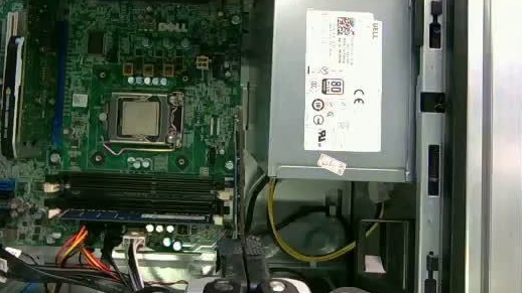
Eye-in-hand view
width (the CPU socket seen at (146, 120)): 4.6cm
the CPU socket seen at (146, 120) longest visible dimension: 6.7cm
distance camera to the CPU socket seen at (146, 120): 35.5cm
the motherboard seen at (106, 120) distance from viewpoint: 35.6cm
